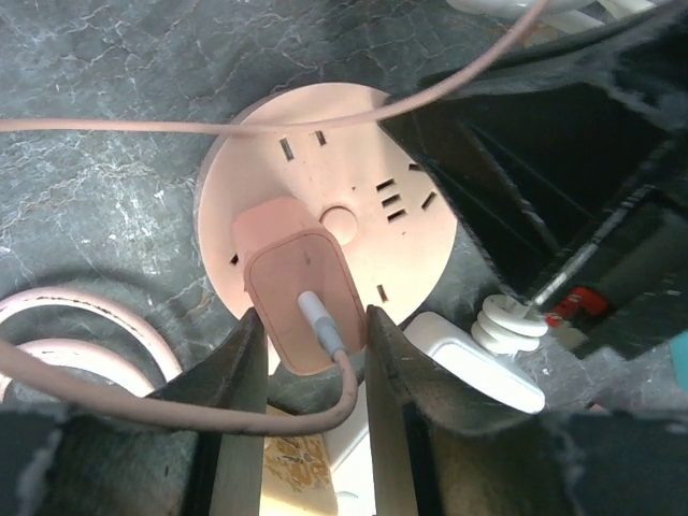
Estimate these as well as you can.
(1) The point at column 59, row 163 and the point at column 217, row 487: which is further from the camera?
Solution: The point at column 59, row 163
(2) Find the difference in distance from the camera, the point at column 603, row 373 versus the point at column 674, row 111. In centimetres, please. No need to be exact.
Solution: Around 20 cm
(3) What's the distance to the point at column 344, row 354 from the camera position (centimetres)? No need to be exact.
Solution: Around 11 cm
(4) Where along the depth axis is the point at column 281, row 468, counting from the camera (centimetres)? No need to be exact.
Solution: Around 20 cm
